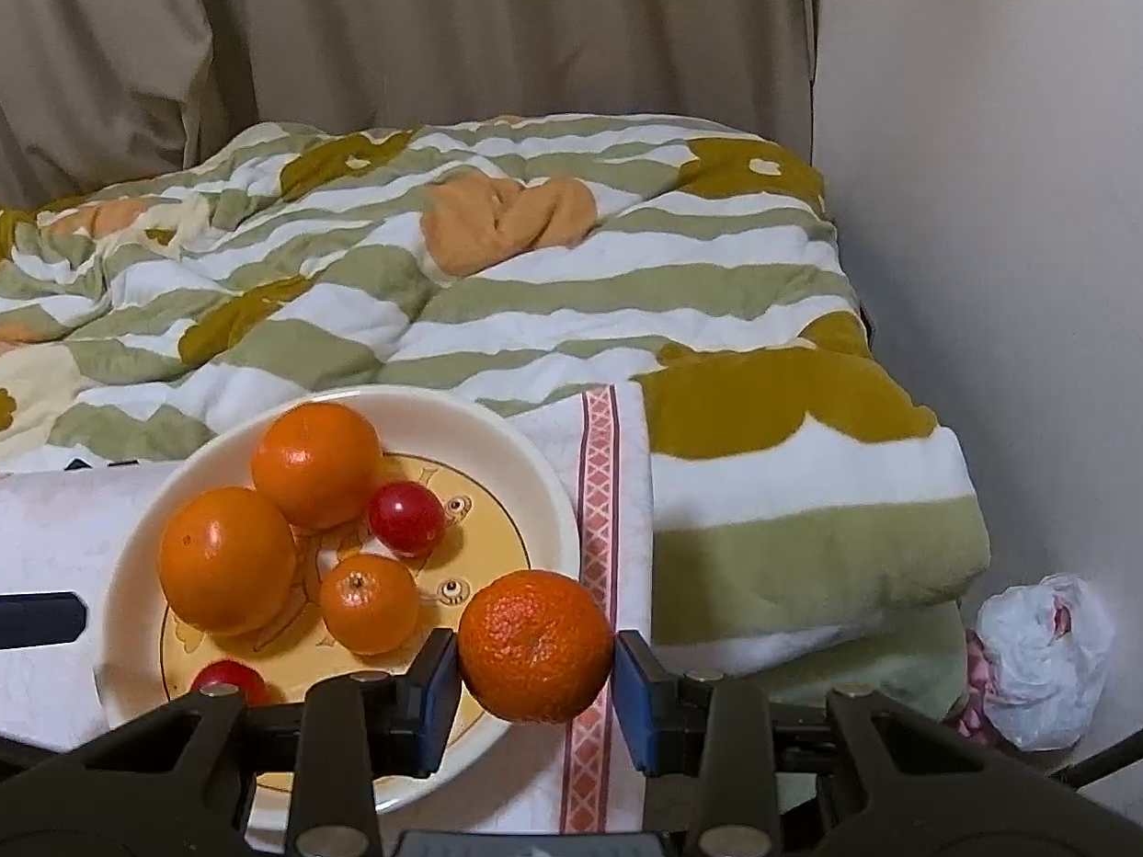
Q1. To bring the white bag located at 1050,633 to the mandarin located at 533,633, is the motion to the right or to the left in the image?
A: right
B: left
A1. B

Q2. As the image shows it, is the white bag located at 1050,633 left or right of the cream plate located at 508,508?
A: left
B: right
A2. B

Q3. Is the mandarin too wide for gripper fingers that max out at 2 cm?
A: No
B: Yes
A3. B

